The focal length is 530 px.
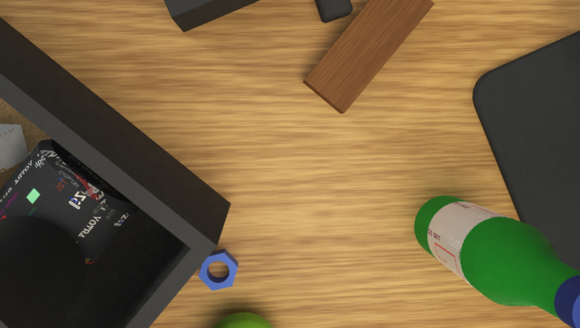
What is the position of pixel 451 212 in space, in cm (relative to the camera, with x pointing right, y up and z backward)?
(13.6, -4.1, -44.0)

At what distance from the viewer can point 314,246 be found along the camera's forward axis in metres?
0.50

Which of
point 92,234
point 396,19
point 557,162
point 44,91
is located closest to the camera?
point 44,91

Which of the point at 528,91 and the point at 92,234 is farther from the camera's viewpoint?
the point at 528,91

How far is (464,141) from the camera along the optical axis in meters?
0.50

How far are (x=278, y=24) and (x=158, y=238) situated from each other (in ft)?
0.74

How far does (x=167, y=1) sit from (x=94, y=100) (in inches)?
4.23

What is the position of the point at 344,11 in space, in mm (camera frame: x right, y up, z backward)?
(48, 135, -463)

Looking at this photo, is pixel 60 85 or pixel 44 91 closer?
pixel 44 91

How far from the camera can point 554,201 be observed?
0.50 meters

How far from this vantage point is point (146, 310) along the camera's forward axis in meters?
0.32

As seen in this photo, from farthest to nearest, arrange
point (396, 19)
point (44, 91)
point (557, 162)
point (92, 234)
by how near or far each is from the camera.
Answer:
point (557, 162) → point (396, 19) → point (92, 234) → point (44, 91)

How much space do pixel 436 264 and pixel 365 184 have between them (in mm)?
105

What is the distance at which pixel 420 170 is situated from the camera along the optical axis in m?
0.50

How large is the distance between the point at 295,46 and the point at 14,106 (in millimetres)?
253

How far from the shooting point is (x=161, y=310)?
0.33 meters

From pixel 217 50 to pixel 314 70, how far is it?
0.302 ft

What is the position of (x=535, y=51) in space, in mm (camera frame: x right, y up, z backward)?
(229, 105, -490)

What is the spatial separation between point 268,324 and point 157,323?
0.11m

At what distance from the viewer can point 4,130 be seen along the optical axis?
39.7cm

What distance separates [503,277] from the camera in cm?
34.2

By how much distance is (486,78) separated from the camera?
488mm

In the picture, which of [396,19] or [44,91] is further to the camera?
[396,19]
